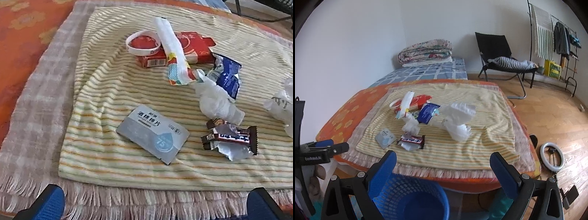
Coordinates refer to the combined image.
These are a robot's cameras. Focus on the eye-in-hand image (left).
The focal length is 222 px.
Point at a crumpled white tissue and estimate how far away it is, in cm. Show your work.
Location: (215, 99)
Edges: (194, 82), (237, 125)
Size in pixels = √((237 − 194)² + (125 − 82)²) = 61 px
True size ≈ 8.5 cm
Distance from the camera = focal length × true size / size in pixels = 222 × 8.5 / 61 = 30.9 cm
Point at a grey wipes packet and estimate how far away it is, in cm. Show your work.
Location: (153, 139)
Edges: (128, 115), (180, 149)
Size in pixels = √((180 − 128)² + (149 − 115)²) = 62 px
True size ≈ 8.0 cm
Distance from the camera = focal length × true size / size in pixels = 222 × 8.0 / 62 = 28.6 cm
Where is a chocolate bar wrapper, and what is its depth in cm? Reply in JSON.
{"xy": [229, 137], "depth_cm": 27.3}
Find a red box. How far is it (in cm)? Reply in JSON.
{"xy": [195, 49], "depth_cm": 38.0}
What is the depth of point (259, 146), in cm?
29.5
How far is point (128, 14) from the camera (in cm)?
46.4
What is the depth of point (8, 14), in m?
0.482
